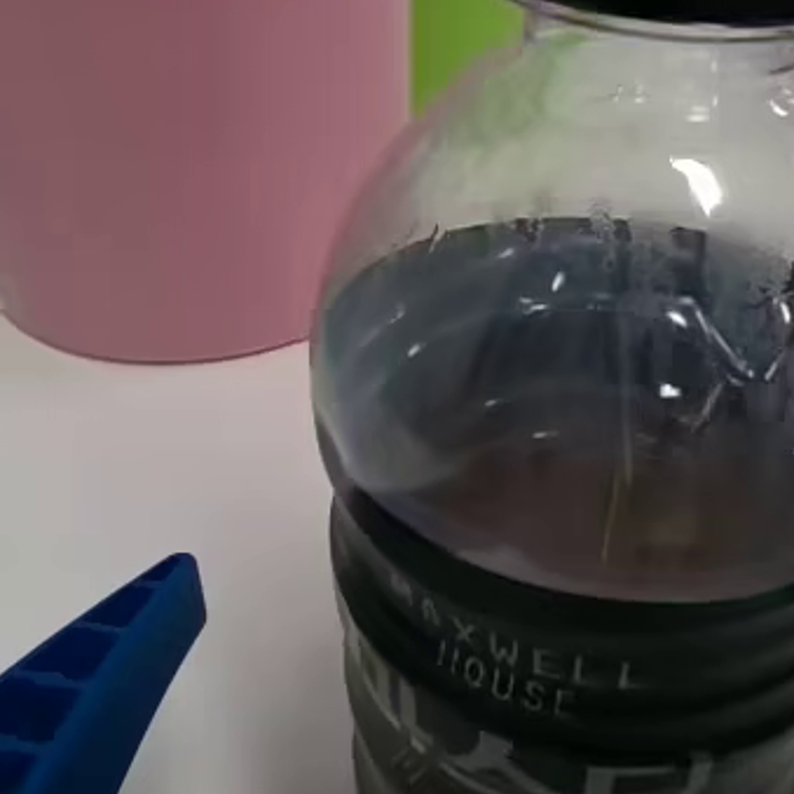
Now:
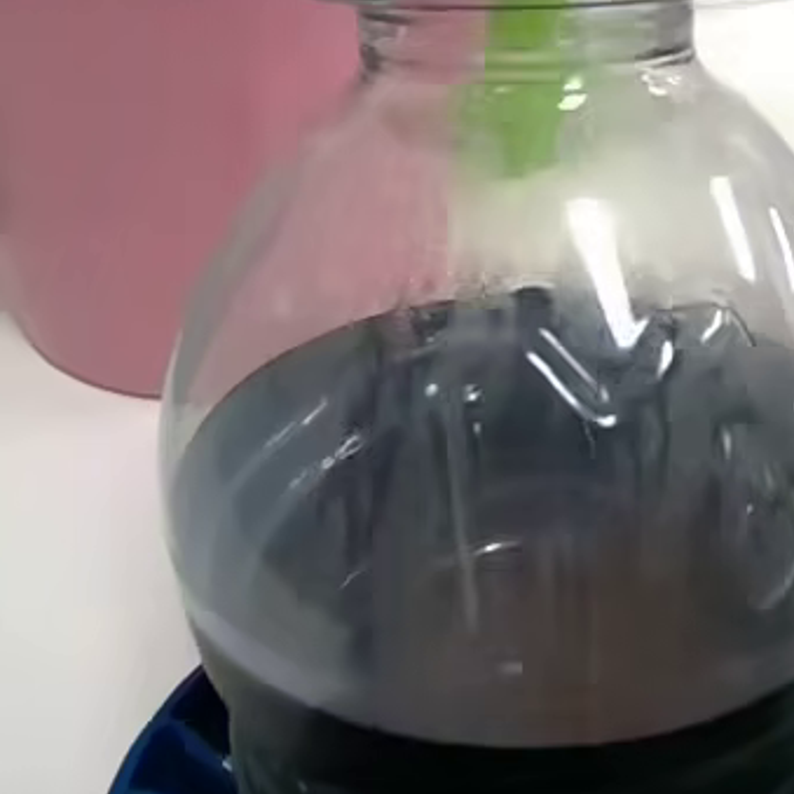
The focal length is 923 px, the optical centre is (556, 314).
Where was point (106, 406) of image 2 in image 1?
[99, 375]
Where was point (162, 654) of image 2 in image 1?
hidden
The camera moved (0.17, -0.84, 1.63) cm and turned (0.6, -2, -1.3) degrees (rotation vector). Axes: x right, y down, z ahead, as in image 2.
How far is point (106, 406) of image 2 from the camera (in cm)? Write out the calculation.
Match in image 1: (99, 375)
Lens distortion: small
Corrected for the turn = (99, 375) rotated by (-0.6, 2, 1.3) degrees = (137, 374)
Disparity in y = 374 - 406 = -32 px
Pixels from centre = 374 - 314 = 60 px
Depth = (focal length × move down - pixels from centre × move ahead) / disparity = (923 × (-0.84) - 60 × 1.63) / (-32) = (-775.32 - 97.8) / (-32) = -873.12 / (-32) = 27.3 cm
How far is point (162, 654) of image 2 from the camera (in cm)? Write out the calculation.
Match in image 1: hidden, so can't triangulate
Depth by eye ≈ 20.7 cm
